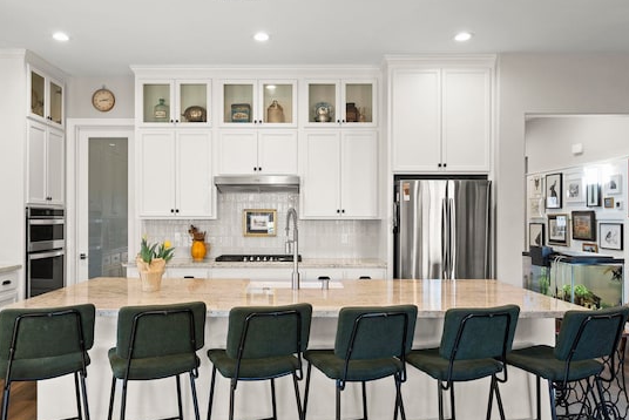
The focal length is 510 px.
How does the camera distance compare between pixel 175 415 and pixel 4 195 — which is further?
pixel 4 195

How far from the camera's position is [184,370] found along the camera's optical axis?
2272 millimetres

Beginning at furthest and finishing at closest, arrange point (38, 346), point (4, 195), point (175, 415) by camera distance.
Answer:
point (4, 195) → point (175, 415) → point (38, 346)

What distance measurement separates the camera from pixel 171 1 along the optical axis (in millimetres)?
3512

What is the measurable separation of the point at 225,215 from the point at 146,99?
144 cm

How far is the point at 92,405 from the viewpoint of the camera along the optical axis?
272 centimetres

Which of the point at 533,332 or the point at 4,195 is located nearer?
the point at 533,332

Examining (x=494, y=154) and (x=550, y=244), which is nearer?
(x=494, y=154)

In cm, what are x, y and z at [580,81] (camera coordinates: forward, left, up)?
(475, -244, 118)

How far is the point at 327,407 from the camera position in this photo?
2.77m

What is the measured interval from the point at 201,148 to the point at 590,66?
3742 mm

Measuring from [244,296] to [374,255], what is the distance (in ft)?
9.13

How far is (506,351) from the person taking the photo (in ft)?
8.01

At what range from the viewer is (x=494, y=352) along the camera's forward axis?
94.5 inches

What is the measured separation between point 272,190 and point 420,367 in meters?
3.16

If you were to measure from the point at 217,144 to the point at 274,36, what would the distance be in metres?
1.30

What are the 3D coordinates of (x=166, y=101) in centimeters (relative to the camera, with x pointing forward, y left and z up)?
(506, 150, 109)

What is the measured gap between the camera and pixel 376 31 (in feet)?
13.5

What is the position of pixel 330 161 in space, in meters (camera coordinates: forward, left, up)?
(5.09, -0.16, 0.49)

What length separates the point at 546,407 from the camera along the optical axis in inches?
113

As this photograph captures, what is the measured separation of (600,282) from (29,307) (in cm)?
539

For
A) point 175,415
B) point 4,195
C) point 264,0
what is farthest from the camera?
point 4,195

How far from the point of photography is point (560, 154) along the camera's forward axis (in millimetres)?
6786
